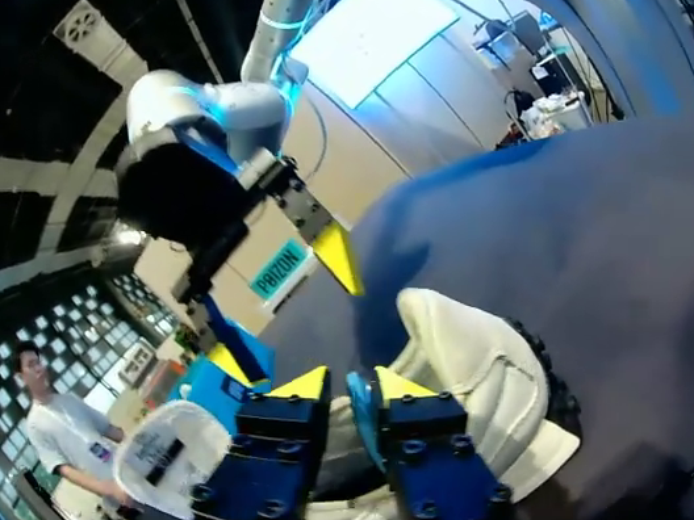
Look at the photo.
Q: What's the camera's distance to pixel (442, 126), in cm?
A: 210.9 centimetres
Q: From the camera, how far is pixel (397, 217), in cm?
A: 66.0 centimetres
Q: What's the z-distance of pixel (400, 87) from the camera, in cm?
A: 195.9 centimetres
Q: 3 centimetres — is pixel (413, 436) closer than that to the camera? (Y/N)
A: N
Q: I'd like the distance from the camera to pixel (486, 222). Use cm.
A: 32.9 centimetres
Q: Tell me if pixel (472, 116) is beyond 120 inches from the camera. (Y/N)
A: N
